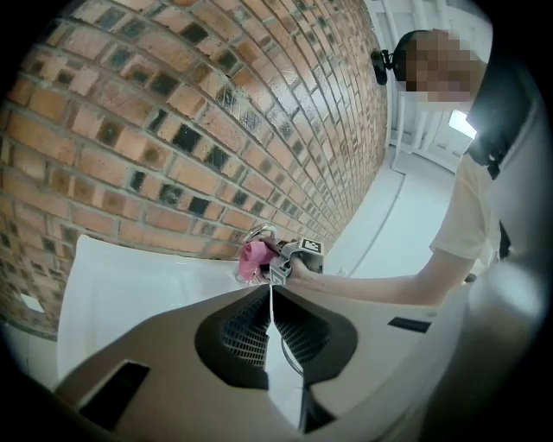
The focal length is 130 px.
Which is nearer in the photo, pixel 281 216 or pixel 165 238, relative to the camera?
pixel 165 238

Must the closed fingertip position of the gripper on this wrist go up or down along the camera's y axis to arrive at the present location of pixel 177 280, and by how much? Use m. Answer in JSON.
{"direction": "down", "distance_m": 0.117}

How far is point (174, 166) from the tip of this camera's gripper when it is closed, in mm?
289

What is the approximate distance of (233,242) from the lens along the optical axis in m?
0.44

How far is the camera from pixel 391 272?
1117 millimetres

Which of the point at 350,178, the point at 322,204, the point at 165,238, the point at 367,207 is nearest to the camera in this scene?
the point at 165,238

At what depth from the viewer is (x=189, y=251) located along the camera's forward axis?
13.54 inches

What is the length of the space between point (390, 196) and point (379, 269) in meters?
0.90

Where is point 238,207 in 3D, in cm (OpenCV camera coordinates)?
(-10.8, -3.5, 37.9)

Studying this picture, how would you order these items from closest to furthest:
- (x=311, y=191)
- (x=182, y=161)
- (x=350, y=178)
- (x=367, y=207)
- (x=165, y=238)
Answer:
(x=182, y=161), (x=165, y=238), (x=311, y=191), (x=350, y=178), (x=367, y=207)

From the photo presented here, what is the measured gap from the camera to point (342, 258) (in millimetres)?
1460

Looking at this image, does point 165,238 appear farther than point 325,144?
No

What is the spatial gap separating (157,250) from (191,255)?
101mm

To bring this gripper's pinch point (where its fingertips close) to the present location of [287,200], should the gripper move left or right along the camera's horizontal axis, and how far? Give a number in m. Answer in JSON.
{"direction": "right", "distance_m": 0.043}

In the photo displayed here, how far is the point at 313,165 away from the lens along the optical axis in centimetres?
49.7

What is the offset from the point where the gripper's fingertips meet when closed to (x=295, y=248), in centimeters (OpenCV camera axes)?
(4.3, 1.8, 20.3)

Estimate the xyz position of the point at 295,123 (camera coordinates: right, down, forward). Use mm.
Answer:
(65, -293, 341)

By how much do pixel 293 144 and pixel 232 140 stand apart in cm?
20.2

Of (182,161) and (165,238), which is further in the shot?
(165,238)

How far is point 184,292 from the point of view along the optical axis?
0.949 feet

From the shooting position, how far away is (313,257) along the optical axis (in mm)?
301

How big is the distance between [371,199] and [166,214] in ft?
6.21

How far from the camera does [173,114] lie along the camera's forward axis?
0.539 ft

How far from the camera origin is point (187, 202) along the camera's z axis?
0.898ft

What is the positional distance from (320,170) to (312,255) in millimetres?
411

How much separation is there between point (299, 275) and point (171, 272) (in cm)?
34.1

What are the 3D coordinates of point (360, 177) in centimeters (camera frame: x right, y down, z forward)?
(75.2, -36.6, 98.7)
